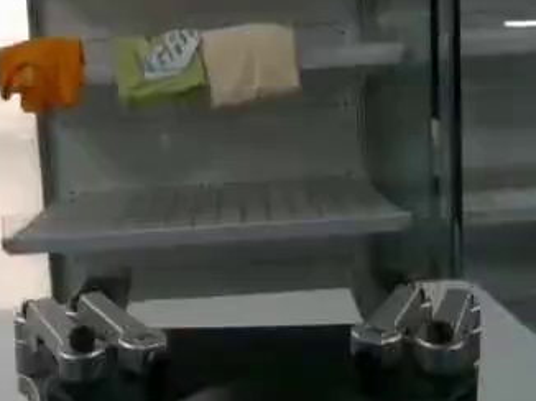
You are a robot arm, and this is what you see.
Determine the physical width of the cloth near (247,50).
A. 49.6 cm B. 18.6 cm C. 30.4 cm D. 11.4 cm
B.
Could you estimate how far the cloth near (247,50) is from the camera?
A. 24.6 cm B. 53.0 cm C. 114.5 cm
C.
